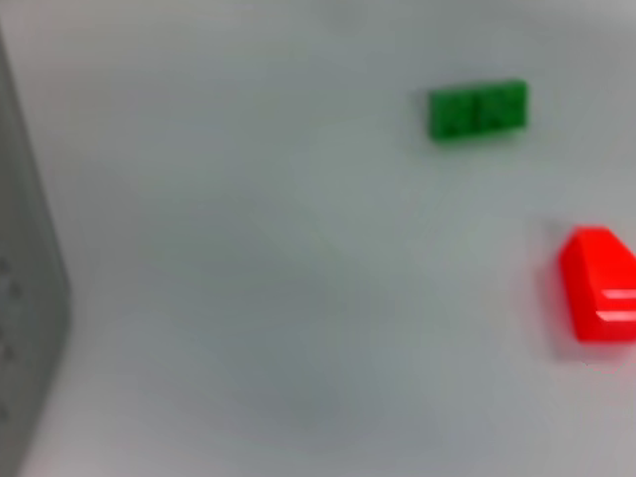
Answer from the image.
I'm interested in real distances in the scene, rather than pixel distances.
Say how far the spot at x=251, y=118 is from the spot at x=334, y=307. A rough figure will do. 0.08 metres
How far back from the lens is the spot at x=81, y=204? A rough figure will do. 0.25 metres
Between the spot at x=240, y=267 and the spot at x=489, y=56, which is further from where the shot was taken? The spot at x=489, y=56
